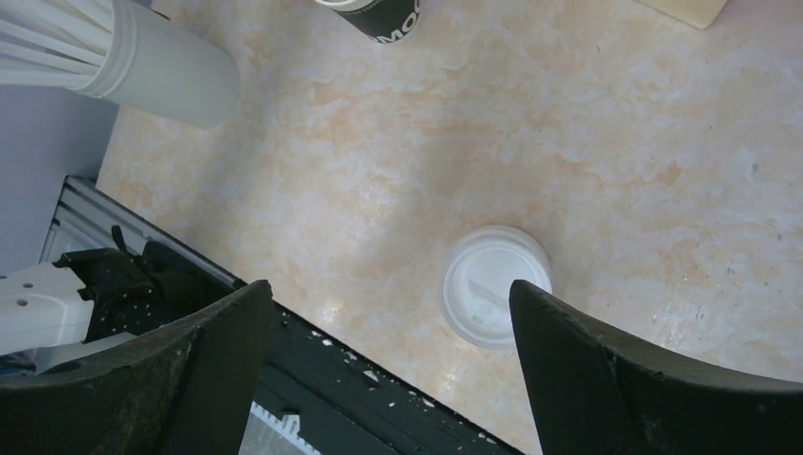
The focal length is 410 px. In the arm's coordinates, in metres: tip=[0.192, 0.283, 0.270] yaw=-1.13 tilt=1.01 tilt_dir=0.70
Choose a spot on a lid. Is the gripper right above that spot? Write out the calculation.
Lid: pixel (497, 256)
Spot straight below the gripper: (488, 276)
Error right in the image: about 0.009 m
Error up in the image: about 0.016 m
Image right, in the arm's axes = (cos(yaw), sin(yaw)) = (cos(-1.13), sin(-1.13)) = (0.427, -0.904)
Image up, in the arm's axes = (-sin(yaw), cos(yaw)) = (0.904, 0.427)
Move = error right * image right + error up * image up = 0.009 * (0.427, -0.904) + 0.016 * (0.904, 0.427) = (0.018, -0.001) m
New position = tip + move = (0.192, 0.283) + (0.018, -0.001) = (0.210, 0.282) m
Length of the move = sqrt(0.018^2 + (-0.001)^2) = 0.018 m
Lined up (within 0.02 m)? 0.018 < 0.02, so yes
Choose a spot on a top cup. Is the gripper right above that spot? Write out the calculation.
Top cup: pixel (383, 18)
Spot straight below the gripper: (488, 276)
Error right in the image: about -0.089 m
Error up in the image: about 0.234 m
Image right, in the arm's axes = (cos(yaw), sin(yaw)) = (cos(-1.13), sin(-1.13)) = (0.427, -0.904)
Image up, in the arm's axes = (-sin(yaw), cos(yaw)) = (0.904, 0.427)
Move = error right * image right + error up * image up = -0.089 * (0.427, -0.904) + 0.234 * (0.904, 0.427) = (0.174, 0.180) m
New position = tip + move = (0.192, 0.283) + (0.174, 0.180) = (0.366, 0.463) m
Length of the move = sqrt(0.174^2 + 0.180^2) = 0.250 m
Lined up (within 0.02 m)? 0.250 >= 0.02, so no
